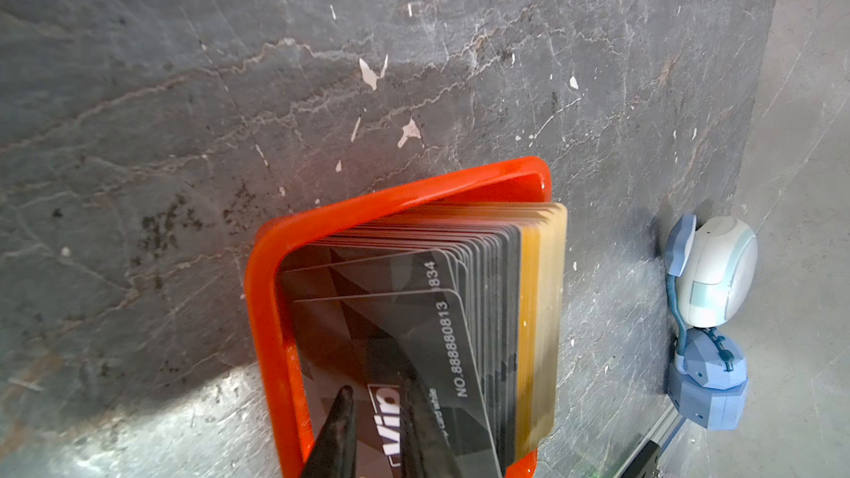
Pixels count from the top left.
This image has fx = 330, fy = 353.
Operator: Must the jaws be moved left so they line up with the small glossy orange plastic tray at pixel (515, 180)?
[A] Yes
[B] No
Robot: [B]
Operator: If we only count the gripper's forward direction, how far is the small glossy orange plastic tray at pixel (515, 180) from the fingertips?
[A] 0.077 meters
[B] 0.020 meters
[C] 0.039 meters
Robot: [C]
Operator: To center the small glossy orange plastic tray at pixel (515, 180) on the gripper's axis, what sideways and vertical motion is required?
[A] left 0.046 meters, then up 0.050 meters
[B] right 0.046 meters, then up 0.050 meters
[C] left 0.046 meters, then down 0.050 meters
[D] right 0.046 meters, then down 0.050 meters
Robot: [B]
